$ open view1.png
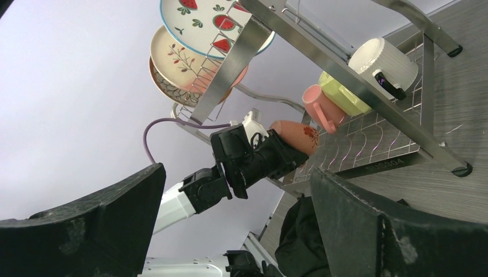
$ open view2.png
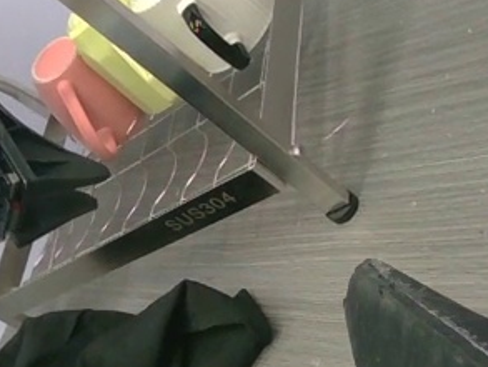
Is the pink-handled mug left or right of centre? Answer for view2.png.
Left.
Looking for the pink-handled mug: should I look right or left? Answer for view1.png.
Right.
